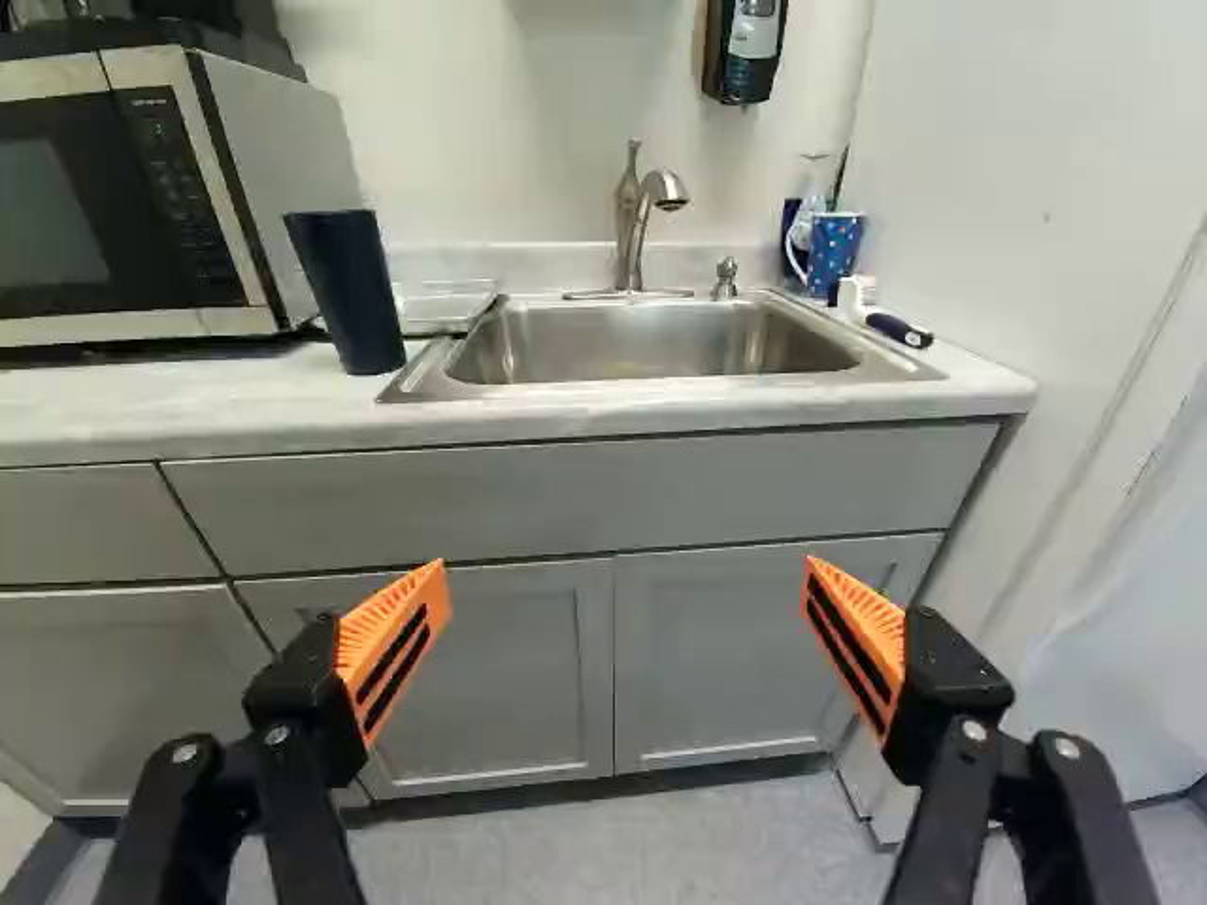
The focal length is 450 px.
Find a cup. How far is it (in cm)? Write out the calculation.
Pixel: (347, 291)
Opposite edges: (315, 299), (389, 278)
Size in the image = √((389 - 315)² + (299 - 278)²) = 77 px
Physical size ≈ 8.1 cm
Distance = focal length · physical size / size in the image = 450 · 8.1 / 77 = 47.3 cm
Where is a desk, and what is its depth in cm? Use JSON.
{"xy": [191, 400], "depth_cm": 48.7}
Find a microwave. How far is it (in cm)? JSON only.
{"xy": [123, 191], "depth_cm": 48.0}
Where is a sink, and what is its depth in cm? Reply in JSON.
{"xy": [632, 344], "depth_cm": 89.2}
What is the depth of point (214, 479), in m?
0.458
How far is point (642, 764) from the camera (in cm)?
85.6
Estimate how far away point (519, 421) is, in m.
0.461
